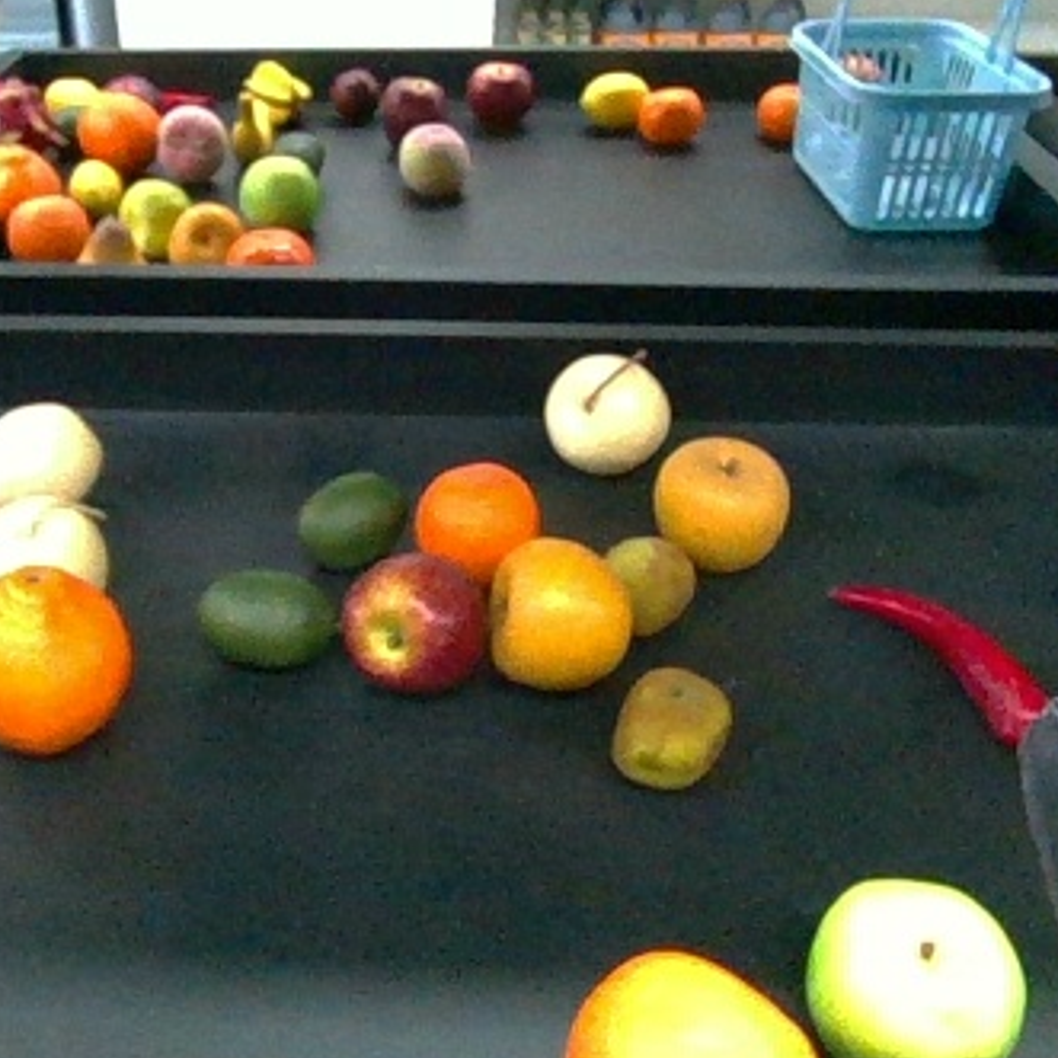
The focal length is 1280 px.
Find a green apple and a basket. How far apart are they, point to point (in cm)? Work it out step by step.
Green apple: pixel (918, 995), depth ≈ 50.9 cm
Basket: pixel (912, 148), depth ≈ 142.4 cm
Gap across the image ≈ 67.9 cm
Depth gap = 142.4 - 50.9 = 91.5 cm
Distance = √(gap across the image² + depth gap²) = √(67.9² + 91.5²) = 113.9 cm
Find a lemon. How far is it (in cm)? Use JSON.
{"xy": [615, 94], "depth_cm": 184.1}
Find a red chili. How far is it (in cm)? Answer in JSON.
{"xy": [998, 682], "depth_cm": 72.8}
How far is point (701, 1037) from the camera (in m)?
0.462
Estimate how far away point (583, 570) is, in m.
0.739
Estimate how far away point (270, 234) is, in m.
1.275
